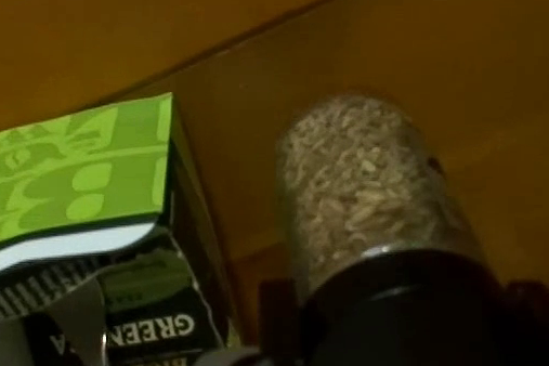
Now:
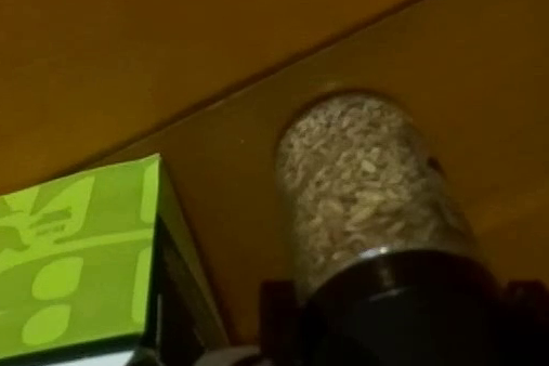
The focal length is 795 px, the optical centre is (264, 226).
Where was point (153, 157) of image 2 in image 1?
[166, 95]
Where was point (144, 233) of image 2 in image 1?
[160, 147]
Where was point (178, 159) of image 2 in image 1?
[186, 99]
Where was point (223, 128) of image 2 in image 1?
[226, 73]
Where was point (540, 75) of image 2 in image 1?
[488, 40]
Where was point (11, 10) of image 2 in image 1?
out of view
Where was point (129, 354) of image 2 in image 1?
[150, 226]
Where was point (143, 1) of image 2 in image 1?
out of view
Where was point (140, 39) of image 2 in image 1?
out of view
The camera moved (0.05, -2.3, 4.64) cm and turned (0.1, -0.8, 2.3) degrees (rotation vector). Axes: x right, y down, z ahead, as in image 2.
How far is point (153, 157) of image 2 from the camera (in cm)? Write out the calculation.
In image 1: (166, 95)
Lens distortion: small
Without the rotation = (166, 95) rotated by (-0.1, 0.8, -2.3) degrees = (172, 100)
Shift in y = 100 - 157 = -57 px
Pixels from centre = 100 - 226 = -126 px
Depth = (focal length · move down - pixels from centre · move ahead) / shift = (795 · (-2.3) - (-126) · 4.64) / (-57) = (-1828.5 - (-584.64)) / (-57) = -1243.86 / (-57) = 21.8 cm
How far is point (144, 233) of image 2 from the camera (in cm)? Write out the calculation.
In image 1: (160, 147)
Lens distortion: small
Without the rotation = (160, 147) rotated by (-0.1, 0.8, -2.3) degrees = (168, 153)
Shift in y = 153 - 233 = -80 px
Pixels from centre = 153 - 226 = -73 px
Depth = (focal length · move down - pixels from centre · move ahead) / shift = (795 · (-2.3) - (-73) · 4.64) / (-80) = (-1828.5 - (-338.72)) / (-80) = -1489.78 / (-80) = 18.6 cm
